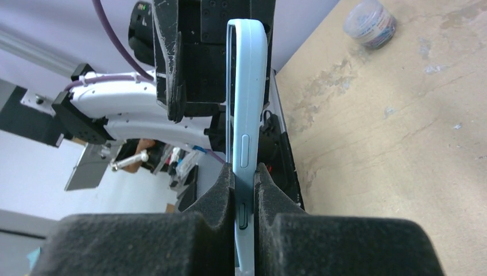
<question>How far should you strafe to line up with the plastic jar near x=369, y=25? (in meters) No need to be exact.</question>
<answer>0.18 meters to the right</answer>
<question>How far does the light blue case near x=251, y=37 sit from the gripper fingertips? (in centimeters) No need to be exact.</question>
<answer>8 centimeters</answer>
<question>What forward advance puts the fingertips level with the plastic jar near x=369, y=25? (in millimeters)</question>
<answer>277 millimeters</answer>
